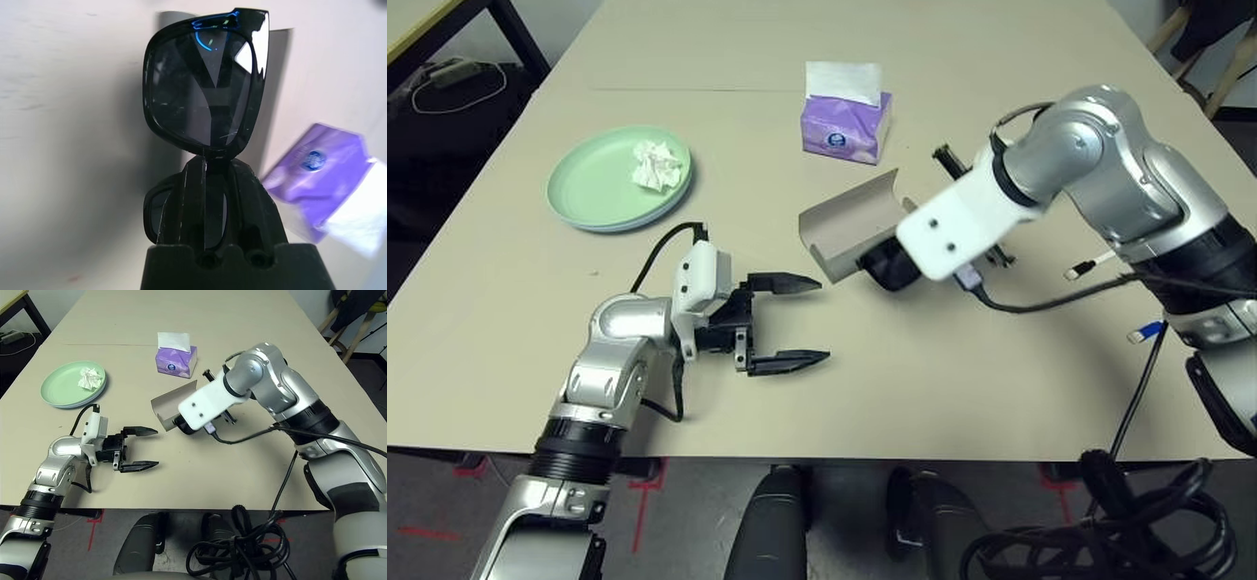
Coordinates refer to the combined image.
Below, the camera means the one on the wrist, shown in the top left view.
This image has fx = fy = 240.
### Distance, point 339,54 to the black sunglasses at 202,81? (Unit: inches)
Approximately 10.3 inches

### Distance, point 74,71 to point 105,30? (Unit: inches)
Approximately 1.3 inches

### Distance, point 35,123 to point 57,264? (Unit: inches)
Approximately 4.7 inches

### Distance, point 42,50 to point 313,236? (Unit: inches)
Approximately 12.8 inches

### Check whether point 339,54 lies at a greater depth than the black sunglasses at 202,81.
Yes

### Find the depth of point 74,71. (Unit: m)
Approximately 0.151 metres

